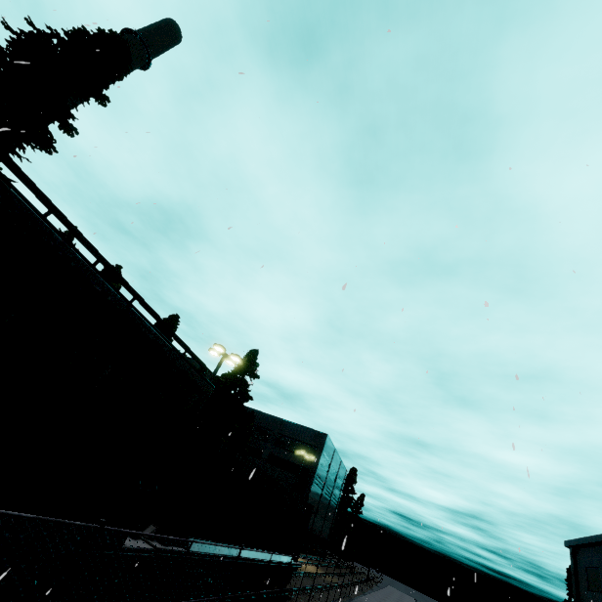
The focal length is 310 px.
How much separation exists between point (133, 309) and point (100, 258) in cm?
100

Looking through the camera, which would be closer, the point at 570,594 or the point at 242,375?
the point at 242,375

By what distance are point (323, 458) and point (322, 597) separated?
3069 centimetres

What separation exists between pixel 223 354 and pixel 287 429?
35.1 metres

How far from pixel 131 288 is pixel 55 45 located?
14708 millimetres

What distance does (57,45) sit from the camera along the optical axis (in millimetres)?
13133

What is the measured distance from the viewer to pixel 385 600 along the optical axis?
116 ft

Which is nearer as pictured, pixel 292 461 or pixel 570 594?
pixel 292 461

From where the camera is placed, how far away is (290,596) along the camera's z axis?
641 inches

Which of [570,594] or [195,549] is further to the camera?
[570,594]

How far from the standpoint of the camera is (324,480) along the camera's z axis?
171 ft

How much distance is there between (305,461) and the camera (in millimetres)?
47470

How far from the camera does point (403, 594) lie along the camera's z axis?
57.8 metres

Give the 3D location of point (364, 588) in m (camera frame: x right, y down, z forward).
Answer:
(7.45, 34.04, 37.02)

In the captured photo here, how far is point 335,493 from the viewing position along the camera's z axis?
200 feet

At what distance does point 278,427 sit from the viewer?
5159cm

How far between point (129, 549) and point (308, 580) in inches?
967

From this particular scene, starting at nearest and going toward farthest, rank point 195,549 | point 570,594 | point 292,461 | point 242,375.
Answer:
point 195,549 → point 242,375 → point 292,461 → point 570,594

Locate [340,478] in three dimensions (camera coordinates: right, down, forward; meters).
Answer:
(8.01, 35.94, 63.10)

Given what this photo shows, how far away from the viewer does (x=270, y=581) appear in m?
14.1

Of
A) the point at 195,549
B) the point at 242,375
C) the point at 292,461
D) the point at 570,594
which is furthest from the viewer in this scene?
the point at 570,594

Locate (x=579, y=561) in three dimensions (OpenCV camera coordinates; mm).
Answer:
(39848, 37492, 45185)

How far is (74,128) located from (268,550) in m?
20.4
